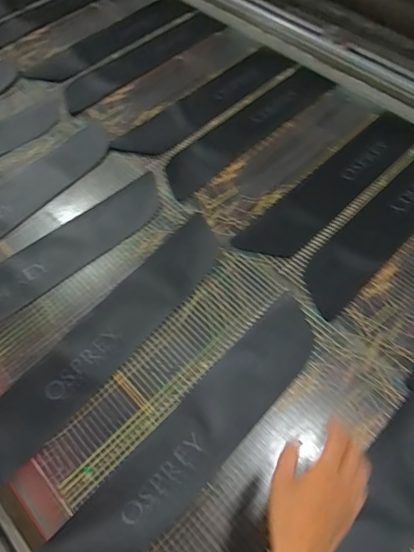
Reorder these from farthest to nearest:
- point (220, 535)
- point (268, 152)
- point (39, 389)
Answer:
point (268, 152) > point (39, 389) > point (220, 535)

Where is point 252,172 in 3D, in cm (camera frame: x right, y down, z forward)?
(10.1, -22.9, 92.6)

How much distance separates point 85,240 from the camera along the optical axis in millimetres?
827

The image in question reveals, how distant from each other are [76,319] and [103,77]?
27.42 inches

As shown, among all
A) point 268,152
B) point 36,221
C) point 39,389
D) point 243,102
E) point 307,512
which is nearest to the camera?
point 307,512

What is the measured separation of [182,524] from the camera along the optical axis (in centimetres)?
58.1

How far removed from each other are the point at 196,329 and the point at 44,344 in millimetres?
261

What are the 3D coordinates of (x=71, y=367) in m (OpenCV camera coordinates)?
(-0.222, 0.150, 0.691)

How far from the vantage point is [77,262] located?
2.633ft

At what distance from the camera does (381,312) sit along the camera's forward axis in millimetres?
740

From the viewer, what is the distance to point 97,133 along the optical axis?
0.995 metres

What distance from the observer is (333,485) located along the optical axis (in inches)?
16.89

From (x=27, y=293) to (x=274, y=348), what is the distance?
454 millimetres

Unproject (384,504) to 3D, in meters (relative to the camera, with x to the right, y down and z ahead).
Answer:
(0.259, 0.334, 0.614)

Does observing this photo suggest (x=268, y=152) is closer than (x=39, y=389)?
No

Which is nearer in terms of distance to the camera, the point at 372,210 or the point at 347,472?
the point at 347,472

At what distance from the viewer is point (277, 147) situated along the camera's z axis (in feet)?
3.163

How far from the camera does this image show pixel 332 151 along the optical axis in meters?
0.953

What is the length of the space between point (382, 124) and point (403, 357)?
0.582 meters

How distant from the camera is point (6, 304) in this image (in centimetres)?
76.2

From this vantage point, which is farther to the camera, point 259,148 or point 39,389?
point 259,148

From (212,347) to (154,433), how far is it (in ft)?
0.540

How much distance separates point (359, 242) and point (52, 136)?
73.4 cm
